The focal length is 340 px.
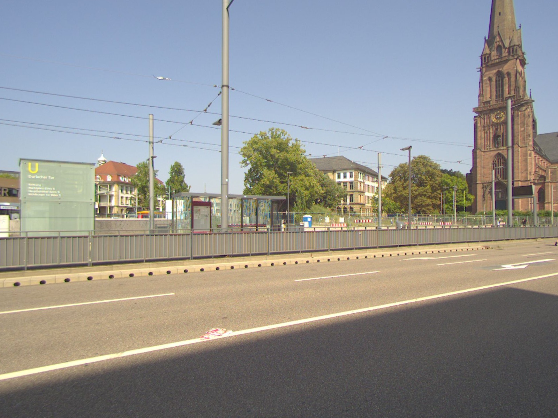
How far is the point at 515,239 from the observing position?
2255cm

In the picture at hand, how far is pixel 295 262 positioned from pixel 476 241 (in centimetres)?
1389

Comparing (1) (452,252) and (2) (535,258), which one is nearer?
(2) (535,258)

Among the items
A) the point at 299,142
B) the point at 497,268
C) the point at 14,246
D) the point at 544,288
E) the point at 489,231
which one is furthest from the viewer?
the point at 299,142

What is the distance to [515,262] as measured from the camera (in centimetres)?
1129

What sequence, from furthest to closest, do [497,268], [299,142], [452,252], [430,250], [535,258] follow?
1. [299,142]
2. [430,250]
3. [452,252]
4. [535,258]
5. [497,268]

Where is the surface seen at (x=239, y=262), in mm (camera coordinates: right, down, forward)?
(-1288, 1664, 11020)

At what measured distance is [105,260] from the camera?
971 centimetres

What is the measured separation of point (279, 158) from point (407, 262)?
2527 inches

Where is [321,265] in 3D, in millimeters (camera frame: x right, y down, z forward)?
(1339, 1704, 10874)

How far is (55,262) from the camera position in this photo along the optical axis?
30.0 feet

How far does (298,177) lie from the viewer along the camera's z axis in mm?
75528

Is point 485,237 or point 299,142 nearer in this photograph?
point 485,237

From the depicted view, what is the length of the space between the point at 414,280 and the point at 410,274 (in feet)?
3.38

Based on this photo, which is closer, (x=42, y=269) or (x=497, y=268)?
(x=42, y=269)

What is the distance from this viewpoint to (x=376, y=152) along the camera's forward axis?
31.3m

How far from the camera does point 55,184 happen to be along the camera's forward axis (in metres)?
17.9

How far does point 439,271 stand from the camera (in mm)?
9304

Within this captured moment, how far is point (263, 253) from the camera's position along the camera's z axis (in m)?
12.1

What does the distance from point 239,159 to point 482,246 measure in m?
64.5

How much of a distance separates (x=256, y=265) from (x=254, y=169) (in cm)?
6534

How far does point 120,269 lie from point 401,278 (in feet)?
23.6

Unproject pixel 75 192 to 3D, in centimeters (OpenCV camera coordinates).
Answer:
(-1116, -88, 1845)
